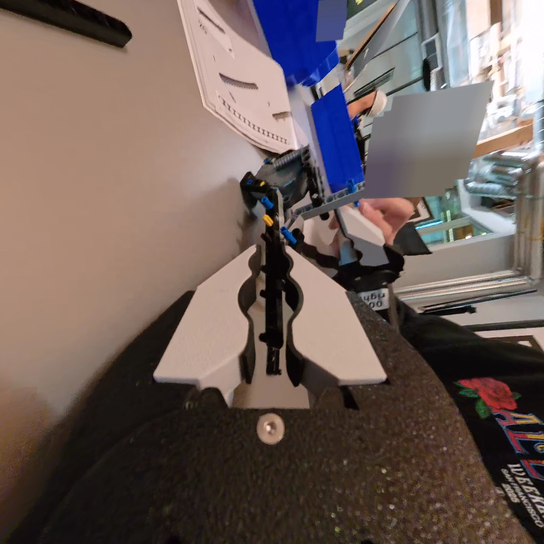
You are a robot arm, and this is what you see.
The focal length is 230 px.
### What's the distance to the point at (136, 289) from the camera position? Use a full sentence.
By my estimate, the point at (136, 289) is 3.9 inches from the camera.

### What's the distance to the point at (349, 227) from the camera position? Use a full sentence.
By my estimate, the point at (349, 227) is 7.1 inches from the camera.

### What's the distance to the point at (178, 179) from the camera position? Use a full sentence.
By my estimate, the point at (178, 179) is 5.4 inches from the camera.

